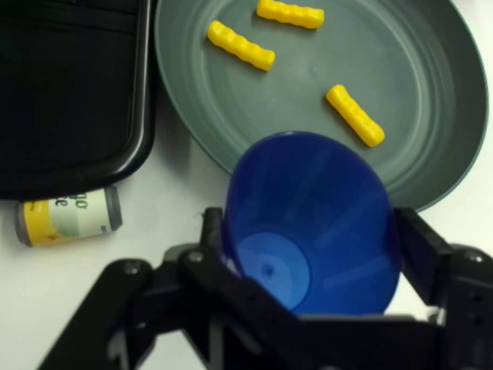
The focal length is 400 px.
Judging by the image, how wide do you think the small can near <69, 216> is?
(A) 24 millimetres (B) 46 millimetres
A
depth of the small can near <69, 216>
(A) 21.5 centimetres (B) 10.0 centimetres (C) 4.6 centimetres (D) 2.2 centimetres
A
